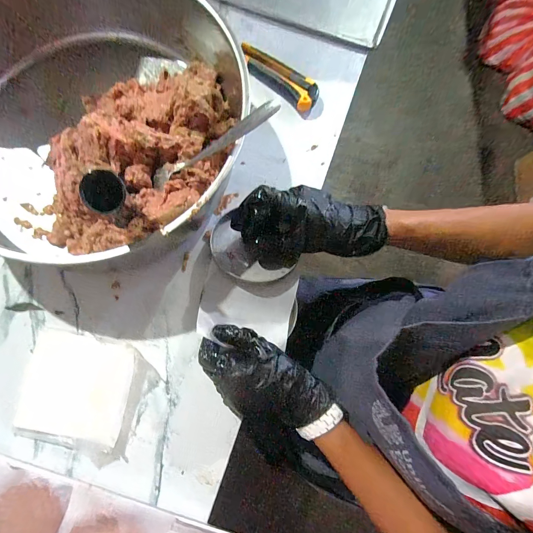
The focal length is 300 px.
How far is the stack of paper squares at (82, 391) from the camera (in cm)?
35.9
